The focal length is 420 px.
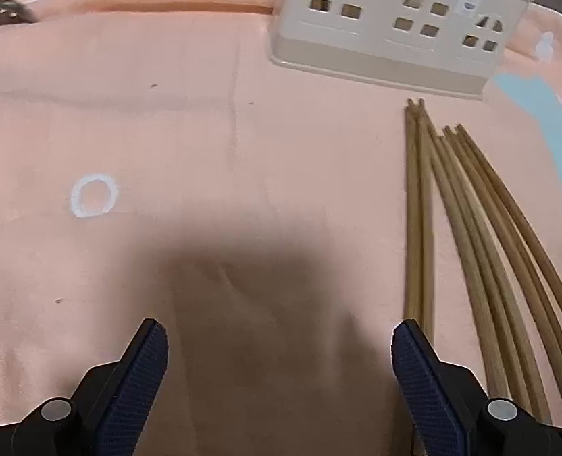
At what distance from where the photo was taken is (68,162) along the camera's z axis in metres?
0.196

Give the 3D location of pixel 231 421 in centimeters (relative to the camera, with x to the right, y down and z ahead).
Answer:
(-1.8, 7.1, 14.1)

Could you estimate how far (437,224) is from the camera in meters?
0.223

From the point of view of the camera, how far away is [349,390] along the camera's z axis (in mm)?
156

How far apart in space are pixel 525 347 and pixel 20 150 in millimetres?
284

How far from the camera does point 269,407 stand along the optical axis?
5.79 inches

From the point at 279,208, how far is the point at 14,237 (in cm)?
13.0

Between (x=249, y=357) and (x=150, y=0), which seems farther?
(x=150, y=0)

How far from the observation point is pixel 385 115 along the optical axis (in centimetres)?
27.6

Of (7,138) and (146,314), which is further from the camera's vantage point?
(7,138)

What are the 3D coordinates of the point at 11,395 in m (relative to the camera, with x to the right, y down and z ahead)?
(-0.102, 0.064, 0.125)

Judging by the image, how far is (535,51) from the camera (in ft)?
1.365

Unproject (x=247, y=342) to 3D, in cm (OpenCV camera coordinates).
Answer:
(-1.3, 4.6, 16.1)

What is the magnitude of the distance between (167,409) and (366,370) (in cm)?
8.1

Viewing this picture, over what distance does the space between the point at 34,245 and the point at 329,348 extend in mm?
138

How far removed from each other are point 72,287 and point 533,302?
23.2 cm

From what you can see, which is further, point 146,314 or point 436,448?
point 146,314

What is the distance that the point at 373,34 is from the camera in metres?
0.270

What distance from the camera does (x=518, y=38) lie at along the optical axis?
40.2cm

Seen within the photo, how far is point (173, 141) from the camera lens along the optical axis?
0.718ft

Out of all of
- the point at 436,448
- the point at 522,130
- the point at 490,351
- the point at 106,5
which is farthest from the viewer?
the point at 522,130

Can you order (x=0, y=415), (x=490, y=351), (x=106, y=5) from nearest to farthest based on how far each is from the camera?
(x=0, y=415) → (x=490, y=351) → (x=106, y=5)

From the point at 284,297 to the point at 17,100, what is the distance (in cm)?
19.4
